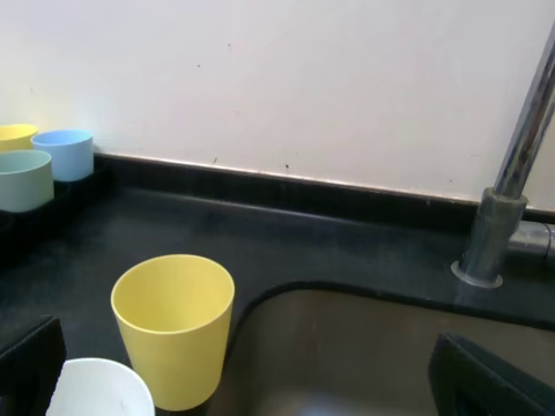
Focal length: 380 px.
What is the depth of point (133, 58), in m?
0.49
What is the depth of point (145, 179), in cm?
54.7
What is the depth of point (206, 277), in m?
0.27
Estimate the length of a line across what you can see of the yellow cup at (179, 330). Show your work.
True size ≈ 6.6 cm
Edge pixels: (126, 347), (230, 314)
Size in the image = √((230 − 126)² + (347 − 314)²) = 109 px
